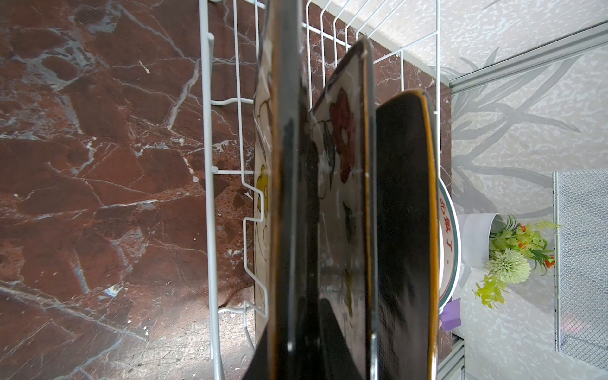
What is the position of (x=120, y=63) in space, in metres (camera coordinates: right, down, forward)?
(-0.172, -0.111, 0.200)

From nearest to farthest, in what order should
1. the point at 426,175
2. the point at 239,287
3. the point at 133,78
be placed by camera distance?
the point at 426,175 → the point at 133,78 → the point at 239,287

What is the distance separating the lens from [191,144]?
23.4 cm

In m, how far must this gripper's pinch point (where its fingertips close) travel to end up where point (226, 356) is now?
0.231

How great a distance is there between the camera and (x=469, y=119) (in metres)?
0.643

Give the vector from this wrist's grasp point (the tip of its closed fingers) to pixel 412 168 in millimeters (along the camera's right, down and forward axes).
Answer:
(62, -62, 25)

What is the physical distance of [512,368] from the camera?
56.7 centimetres

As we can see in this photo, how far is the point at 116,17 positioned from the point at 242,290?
11.58 inches

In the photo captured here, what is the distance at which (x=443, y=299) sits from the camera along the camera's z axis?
0.657 ft

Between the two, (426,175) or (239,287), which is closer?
(426,175)

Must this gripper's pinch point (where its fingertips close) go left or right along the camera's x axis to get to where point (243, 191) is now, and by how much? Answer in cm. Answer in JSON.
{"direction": "left", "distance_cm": 7.5}

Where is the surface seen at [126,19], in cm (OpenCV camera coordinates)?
(-16.9, -15.1, 20.3)

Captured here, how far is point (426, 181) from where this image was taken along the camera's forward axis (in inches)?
4.30

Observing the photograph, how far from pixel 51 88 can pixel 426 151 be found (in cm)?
28.4

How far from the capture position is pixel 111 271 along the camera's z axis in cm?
19.5

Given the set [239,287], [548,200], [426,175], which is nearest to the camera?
[426,175]

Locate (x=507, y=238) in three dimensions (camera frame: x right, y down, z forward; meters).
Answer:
(0.422, 0.095, 0.439)

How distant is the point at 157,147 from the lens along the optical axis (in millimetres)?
217

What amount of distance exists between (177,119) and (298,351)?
9.45 inches

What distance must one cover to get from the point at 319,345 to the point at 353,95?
0.081 meters

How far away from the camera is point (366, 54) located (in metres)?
0.073

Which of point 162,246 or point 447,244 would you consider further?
point 162,246

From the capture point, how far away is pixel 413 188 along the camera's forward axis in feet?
0.390

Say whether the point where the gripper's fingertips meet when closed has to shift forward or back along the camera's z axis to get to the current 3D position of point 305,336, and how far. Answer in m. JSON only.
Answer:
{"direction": "back", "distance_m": 0.024}

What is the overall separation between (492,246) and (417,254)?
0.483 meters

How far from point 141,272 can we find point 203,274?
57 mm
